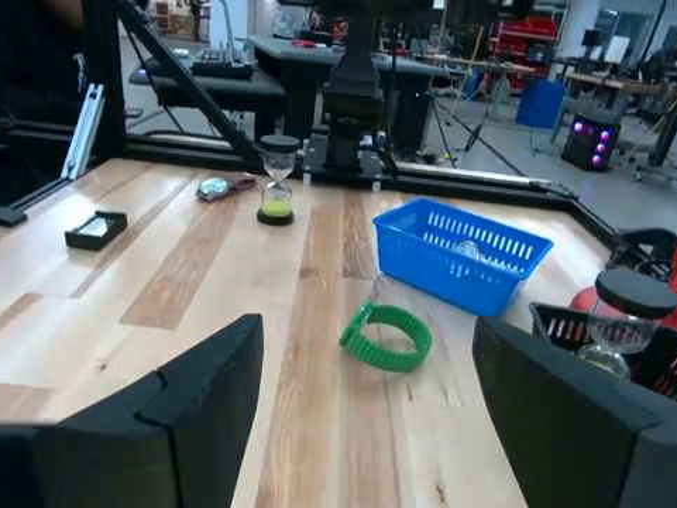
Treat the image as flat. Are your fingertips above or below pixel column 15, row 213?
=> Below.
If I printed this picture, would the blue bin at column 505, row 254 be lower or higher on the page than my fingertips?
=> Higher.
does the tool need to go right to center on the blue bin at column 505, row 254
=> Yes.
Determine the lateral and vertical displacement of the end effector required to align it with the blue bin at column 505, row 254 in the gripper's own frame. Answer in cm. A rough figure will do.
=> 18 cm right / 11 cm down.
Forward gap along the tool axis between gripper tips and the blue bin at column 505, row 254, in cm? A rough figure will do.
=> Roughly 37 cm.
